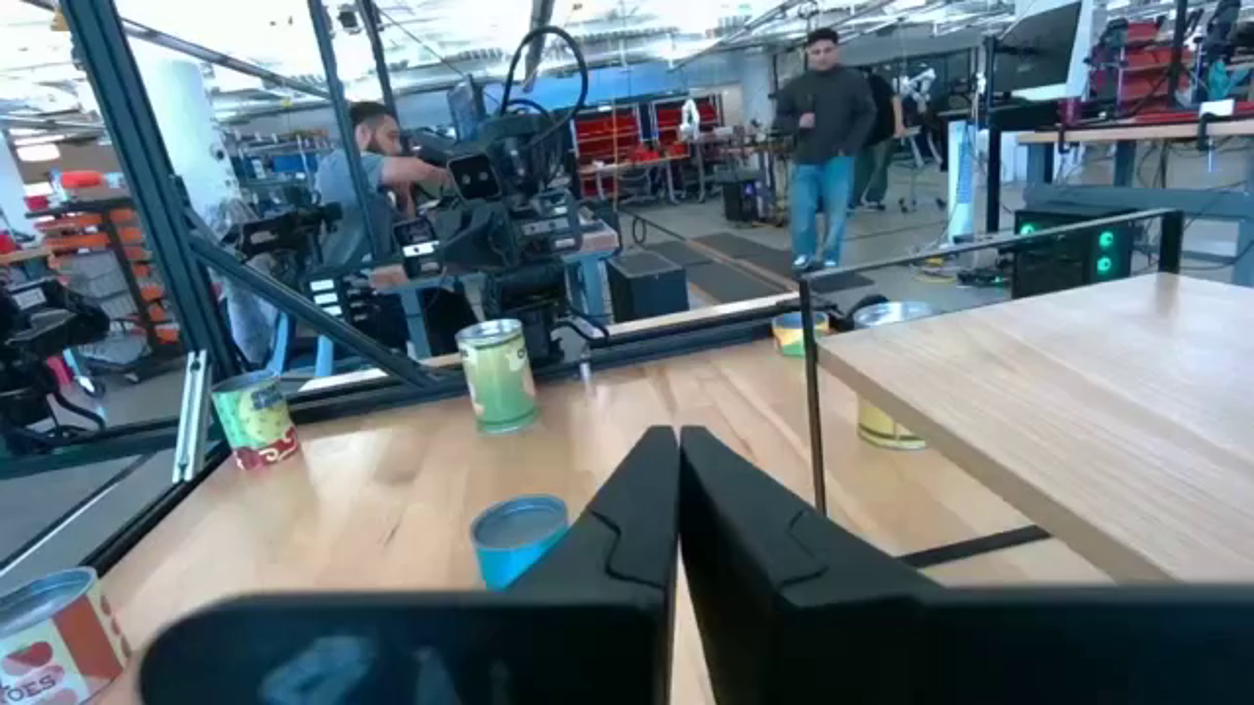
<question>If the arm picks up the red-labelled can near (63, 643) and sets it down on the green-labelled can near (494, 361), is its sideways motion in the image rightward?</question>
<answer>Yes.</answer>
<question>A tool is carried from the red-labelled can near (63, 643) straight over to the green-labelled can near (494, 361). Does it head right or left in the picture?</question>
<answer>Right.</answer>
